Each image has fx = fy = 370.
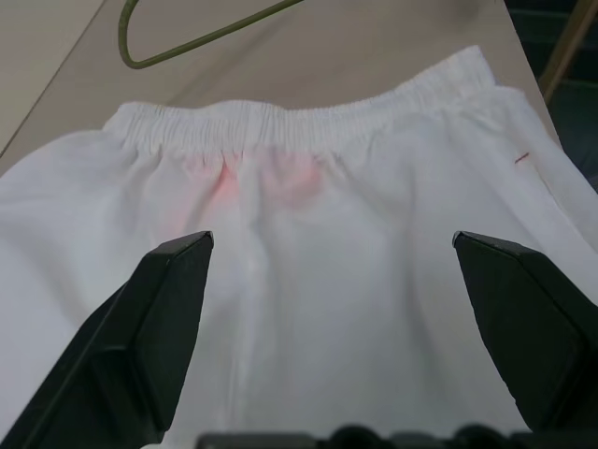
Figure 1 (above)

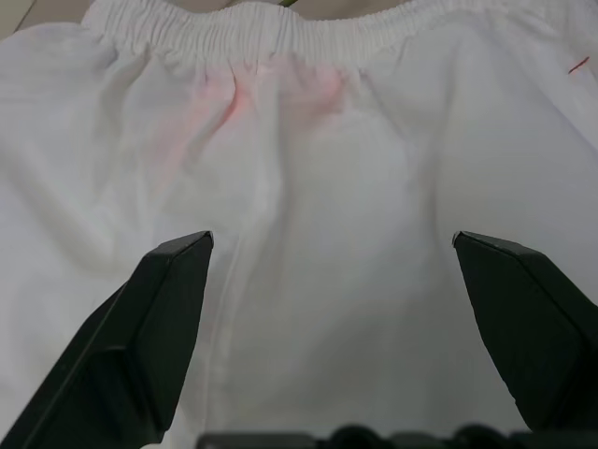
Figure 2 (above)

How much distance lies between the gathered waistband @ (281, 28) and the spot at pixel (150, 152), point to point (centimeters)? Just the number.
9.6
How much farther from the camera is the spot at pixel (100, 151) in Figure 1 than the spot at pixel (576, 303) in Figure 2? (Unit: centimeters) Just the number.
16.3
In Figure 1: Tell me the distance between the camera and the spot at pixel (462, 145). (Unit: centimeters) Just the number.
18.9
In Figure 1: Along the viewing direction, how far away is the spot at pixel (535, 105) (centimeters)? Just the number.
22.0
